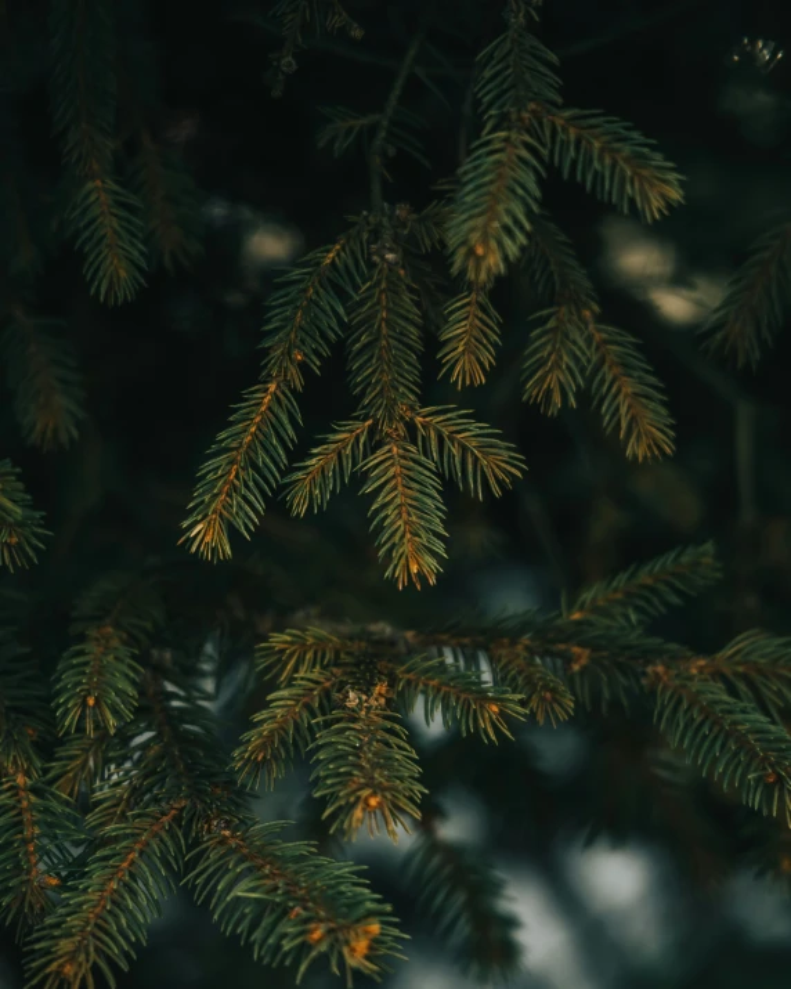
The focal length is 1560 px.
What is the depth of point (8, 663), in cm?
56.5
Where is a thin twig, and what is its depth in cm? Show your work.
Pixel: (390, 109)
Edge pixels: (374, 212), (432, 4)
Size in pixels = sqrt((432 - 374)^2 + (212 - 4)^2) = 216 px
Actual size: about 7.6 cm
Distance from the camera = focal length * actual size / size in pixels = 1560 * 7.6 / 216 = 54.9 cm
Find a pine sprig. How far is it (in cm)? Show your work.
Pixel: (270, 401)
Edge pixels: (203, 556), (353, 233)
Size in pixels = sqrt((353 - 203)^2 + (556 - 233)^2) = 356 px
Actual size: about 11.8 cm
Distance from the camera = focal length * actual size / size in pixels = 1560 * 11.8 / 356 = 51.7 cm
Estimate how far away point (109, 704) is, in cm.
53.0
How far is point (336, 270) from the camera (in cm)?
53.0
